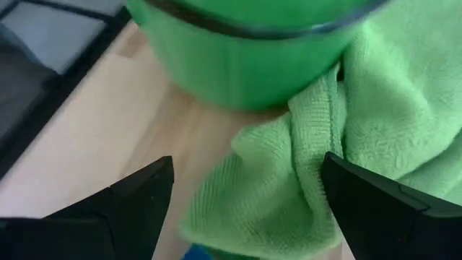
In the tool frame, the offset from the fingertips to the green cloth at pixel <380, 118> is 6 cm to the right, 2 cm up and 1 cm forward.
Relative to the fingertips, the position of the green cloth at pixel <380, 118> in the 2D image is higher.
